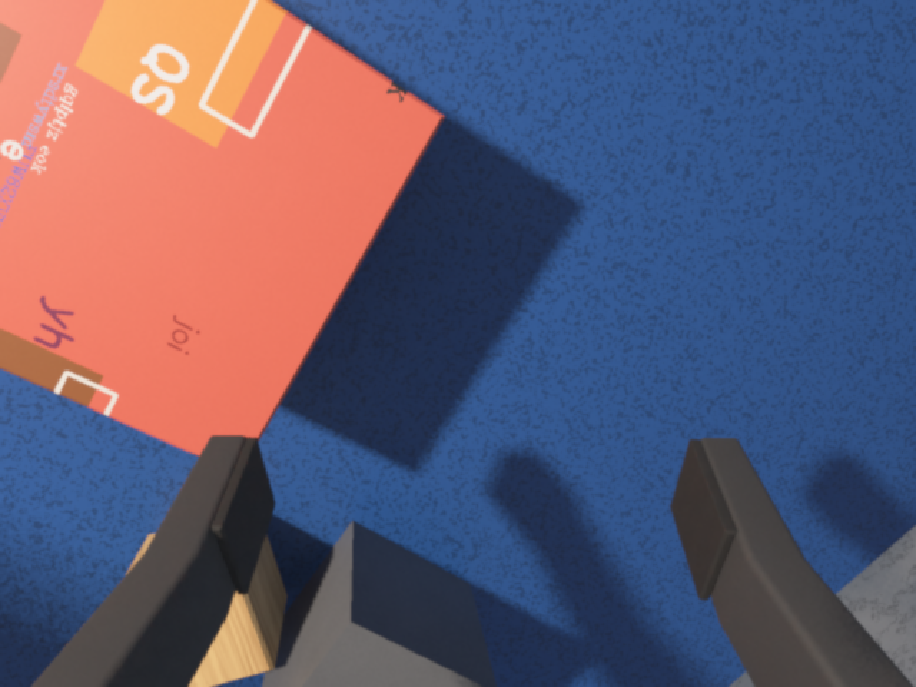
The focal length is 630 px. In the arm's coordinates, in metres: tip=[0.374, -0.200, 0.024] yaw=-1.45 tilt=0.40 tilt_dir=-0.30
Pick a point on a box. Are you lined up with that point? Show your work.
Box: at (185, 202)
Going straight down, the gripper lands at: (428, 353)
Gap right in the image ≈ -0.059 m
Gap up in the image ≈ 0.053 m
Image right, in the arm's axes = (cos(yaw), sin(yaw)) = (cos(-1.45), sin(-1.45)) = (0.121, -0.993)
Image up, in the arm's axes = (-sin(yaw), cos(yaw)) = (0.993, 0.121)
Move = gap right * image right + gap up * image up = -0.059 * (0.121, -0.993) + 0.053 * (0.993, 0.121) = (0.045, 0.065) m
Target = tip + move = (0.374, -0.200) + (0.045, 0.065) = (0.419, -0.135) m
Distance to move = sqrt(0.045^2 + 0.065^2) = 0.079 m
Lined up (within 0.02 m)? 0.079 >= 0.02, so no
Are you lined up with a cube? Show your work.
Cube: at (381, 623)
Going straight down, the gripper lands at: (428, 353)
Gap right in the image ≈ -0.020 m
Gap up in the image ≈ -0.069 m
Image right, in the arm's axes = (cos(yaw), sin(yaw)) = (cos(-1.45), sin(-1.45)) = (0.121, -0.993)
Image up, in the arm's axes = (-sin(yaw), cos(yaw)) = (0.993, 0.121)
Move = gap right * image right + gap up * image up = -0.020 * (0.121, -0.993) + (-0.069) * (0.993, 0.121) = (-0.071, 0.012) m
Target = tip + move = (0.374, -0.200) + (-0.071, 0.012) = (0.303, -0.188) m
Distance to move = sqrt((-0.071)^2 + 0.012^2) = 0.072 m
Lined up (within 0.02 m)? 0.072 >= 0.02, so no
